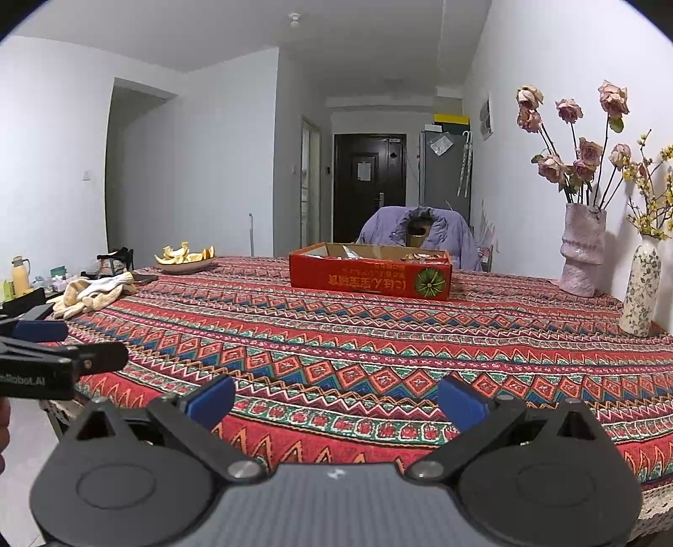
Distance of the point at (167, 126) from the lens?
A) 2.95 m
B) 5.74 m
A

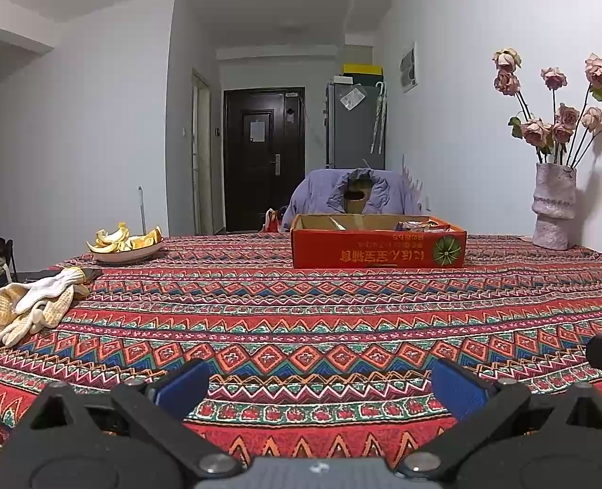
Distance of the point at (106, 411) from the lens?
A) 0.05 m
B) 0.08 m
B

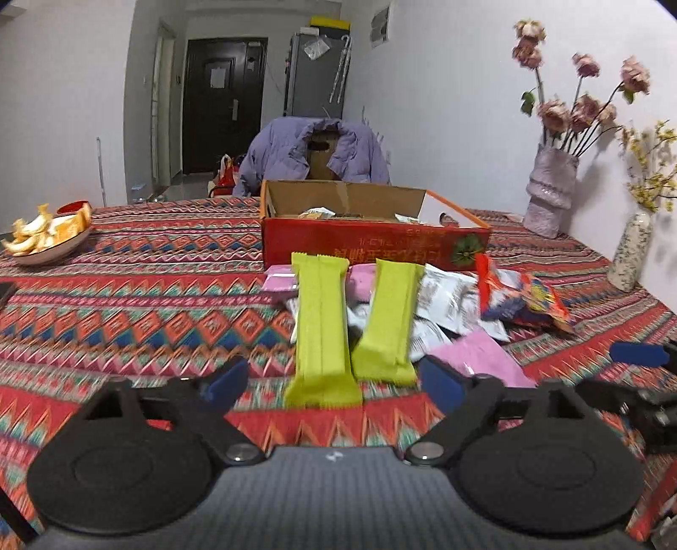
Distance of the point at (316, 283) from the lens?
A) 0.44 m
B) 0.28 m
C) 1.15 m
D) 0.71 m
B

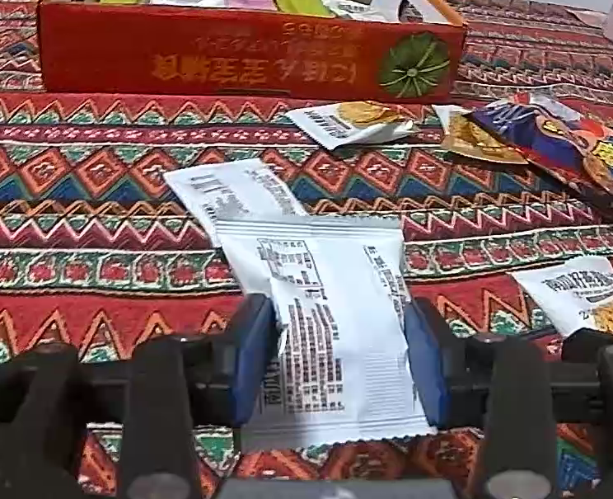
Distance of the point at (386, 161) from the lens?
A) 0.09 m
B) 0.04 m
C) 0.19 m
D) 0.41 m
D

